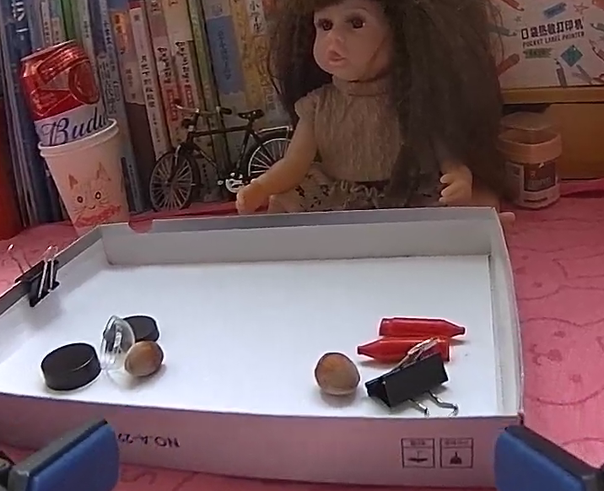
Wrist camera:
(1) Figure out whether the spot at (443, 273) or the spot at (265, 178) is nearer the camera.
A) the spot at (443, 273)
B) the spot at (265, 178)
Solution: A) the spot at (443, 273)
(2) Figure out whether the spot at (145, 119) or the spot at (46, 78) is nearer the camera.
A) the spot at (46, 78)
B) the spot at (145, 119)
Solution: A) the spot at (46, 78)
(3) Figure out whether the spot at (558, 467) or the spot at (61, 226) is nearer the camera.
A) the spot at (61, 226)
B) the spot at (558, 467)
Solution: B) the spot at (558, 467)
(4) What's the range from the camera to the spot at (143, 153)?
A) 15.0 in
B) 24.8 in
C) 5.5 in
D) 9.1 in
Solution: B) 24.8 in
